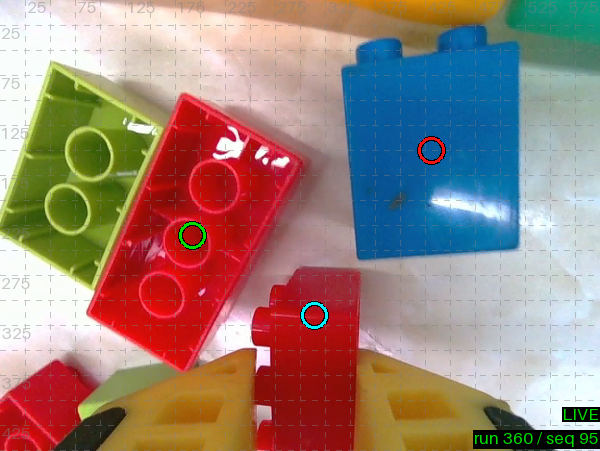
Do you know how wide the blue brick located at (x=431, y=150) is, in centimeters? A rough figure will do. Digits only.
3
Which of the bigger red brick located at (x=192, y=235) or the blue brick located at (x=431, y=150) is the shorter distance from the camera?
blue brick
